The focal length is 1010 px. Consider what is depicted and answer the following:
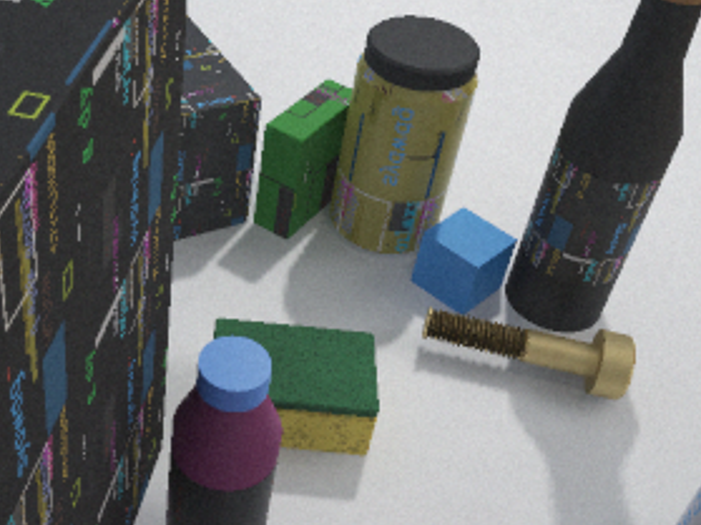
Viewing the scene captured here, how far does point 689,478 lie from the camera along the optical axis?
580 millimetres

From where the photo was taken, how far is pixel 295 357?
1.783 feet

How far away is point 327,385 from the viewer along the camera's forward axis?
1.749 ft

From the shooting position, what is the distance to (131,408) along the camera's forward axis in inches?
16.61

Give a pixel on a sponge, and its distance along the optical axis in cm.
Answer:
[317, 383], 53.3 cm

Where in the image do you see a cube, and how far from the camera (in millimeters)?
(463,259), 625 millimeters

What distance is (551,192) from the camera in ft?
1.976

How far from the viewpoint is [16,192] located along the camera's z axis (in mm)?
224

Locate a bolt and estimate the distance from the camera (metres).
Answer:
[551, 352], 0.599 metres
